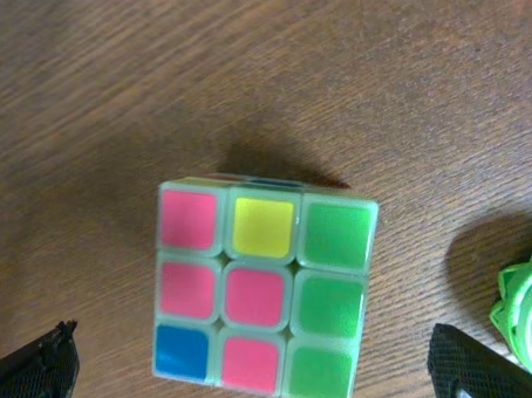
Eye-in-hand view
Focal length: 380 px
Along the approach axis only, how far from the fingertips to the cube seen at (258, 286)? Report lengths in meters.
0.011 m
